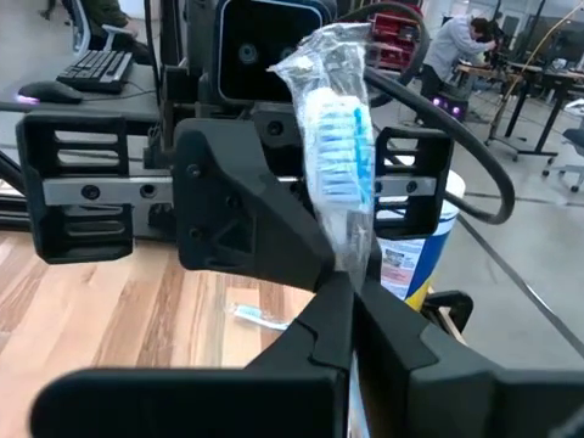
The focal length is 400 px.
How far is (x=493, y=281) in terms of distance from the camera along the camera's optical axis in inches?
88.10

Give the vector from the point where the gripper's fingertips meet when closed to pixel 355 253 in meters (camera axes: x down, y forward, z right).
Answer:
(-0.010, -0.005, 0.000)

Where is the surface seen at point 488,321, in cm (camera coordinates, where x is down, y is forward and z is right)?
(51.3, 191.0, 98.2)

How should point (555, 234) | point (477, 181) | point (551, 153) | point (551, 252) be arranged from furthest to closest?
point (551, 153) → point (477, 181) → point (555, 234) → point (551, 252)

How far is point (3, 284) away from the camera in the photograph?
495 mm

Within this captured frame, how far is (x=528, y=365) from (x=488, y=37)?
3.825 meters

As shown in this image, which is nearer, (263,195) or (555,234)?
(263,195)

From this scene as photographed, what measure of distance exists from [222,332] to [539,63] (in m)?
5.116

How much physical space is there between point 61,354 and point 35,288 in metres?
0.120

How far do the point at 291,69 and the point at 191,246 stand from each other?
0.076 m

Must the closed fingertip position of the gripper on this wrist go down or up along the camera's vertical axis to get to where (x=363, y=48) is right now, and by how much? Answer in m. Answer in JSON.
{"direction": "up", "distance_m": 0.069}

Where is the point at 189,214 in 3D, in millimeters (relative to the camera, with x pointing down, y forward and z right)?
(-2, 151, -38)

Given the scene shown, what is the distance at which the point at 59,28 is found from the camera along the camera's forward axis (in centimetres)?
427.0

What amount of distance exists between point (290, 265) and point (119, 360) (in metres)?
0.382

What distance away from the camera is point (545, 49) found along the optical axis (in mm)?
4178

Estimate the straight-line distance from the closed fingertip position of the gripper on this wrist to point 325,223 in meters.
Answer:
0.019

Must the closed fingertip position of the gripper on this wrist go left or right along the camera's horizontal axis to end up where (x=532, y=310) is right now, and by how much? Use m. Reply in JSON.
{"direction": "right", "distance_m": 1.268}

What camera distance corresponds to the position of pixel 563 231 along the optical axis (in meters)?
2.974

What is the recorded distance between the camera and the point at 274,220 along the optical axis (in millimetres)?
117

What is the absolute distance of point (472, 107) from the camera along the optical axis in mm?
5132

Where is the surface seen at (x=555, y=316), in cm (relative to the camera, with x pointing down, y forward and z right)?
(52.0, 200.6, 139.9)

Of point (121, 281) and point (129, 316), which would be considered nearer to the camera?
point (129, 316)

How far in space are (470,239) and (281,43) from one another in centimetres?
277.8

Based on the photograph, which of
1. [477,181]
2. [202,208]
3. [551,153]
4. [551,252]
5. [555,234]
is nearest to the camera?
[202,208]

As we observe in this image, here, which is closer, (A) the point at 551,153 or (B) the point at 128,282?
(B) the point at 128,282

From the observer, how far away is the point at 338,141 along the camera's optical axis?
0.110m

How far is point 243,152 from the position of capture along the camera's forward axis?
0.458 feet
